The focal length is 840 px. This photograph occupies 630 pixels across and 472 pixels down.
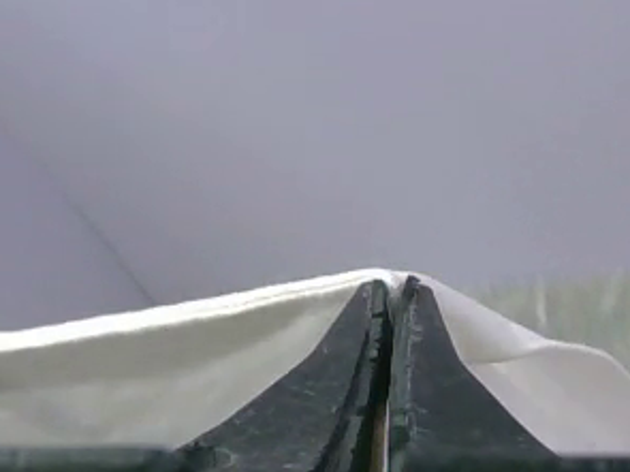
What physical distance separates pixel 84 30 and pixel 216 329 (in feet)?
2.634

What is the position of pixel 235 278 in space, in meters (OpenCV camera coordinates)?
(-0.102, 0.056, 1.143)

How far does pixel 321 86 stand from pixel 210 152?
7.44 inches

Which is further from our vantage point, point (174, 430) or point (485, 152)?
point (485, 152)

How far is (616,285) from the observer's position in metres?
0.867

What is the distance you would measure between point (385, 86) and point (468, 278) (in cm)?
27.7

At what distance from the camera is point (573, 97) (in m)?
0.750

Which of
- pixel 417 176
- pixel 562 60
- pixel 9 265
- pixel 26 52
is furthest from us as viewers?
pixel 9 265

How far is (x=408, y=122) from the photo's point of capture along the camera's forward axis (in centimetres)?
84.6

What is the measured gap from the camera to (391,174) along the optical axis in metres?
0.905

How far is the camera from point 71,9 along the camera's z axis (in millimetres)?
900

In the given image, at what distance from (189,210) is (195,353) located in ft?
2.944

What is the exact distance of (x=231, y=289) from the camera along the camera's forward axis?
3.816 feet

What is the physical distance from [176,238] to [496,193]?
45.1cm

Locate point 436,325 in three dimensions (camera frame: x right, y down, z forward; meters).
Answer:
(0.017, 0.013, 0.119)

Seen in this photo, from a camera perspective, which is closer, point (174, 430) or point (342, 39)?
point (174, 430)

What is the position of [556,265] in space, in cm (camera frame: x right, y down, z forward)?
(26.9, 3.4, 91.4)

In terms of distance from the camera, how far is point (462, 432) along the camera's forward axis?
8.2 centimetres

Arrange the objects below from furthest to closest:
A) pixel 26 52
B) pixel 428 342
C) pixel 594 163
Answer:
1. pixel 26 52
2. pixel 594 163
3. pixel 428 342

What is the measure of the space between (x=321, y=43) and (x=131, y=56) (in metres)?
0.227

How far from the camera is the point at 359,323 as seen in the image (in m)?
0.121

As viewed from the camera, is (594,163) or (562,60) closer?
(562,60)

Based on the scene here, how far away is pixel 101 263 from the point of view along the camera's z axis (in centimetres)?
119.6
